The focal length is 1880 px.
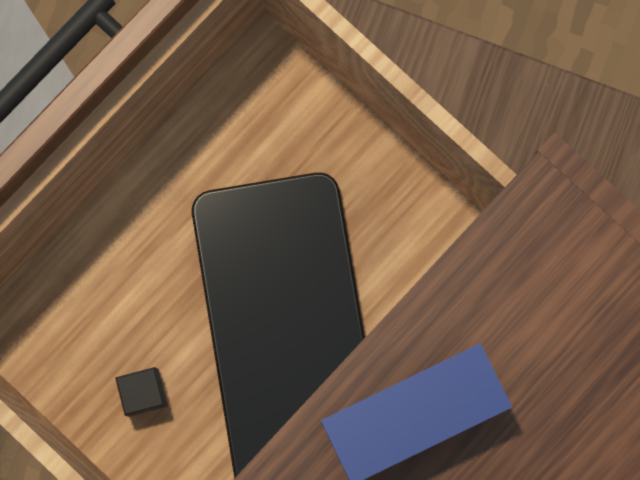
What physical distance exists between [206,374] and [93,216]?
0.099m

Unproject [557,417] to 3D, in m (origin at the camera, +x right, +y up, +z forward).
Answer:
(0.103, -0.077, 0.812)

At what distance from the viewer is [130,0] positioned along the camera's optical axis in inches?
78.59

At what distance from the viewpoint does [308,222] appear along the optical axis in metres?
0.946

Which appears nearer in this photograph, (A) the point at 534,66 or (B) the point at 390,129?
(B) the point at 390,129

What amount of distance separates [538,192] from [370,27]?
320mm

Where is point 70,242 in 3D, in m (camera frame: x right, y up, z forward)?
(-0.127, -0.001, 0.954)

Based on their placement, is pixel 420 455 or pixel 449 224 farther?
pixel 449 224

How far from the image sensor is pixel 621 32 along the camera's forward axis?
6.531 feet

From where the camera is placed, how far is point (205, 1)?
2.855 feet

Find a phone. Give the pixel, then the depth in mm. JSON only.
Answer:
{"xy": [275, 299], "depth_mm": 942}

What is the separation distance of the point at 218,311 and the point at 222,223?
0.146 ft

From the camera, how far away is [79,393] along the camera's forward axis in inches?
37.19

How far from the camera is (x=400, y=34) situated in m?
1.117

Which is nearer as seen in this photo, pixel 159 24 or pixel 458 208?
pixel 159 24

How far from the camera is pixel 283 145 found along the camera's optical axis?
3.147 ft

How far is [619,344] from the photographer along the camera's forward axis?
81.5 cm

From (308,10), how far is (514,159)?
0.886 feet
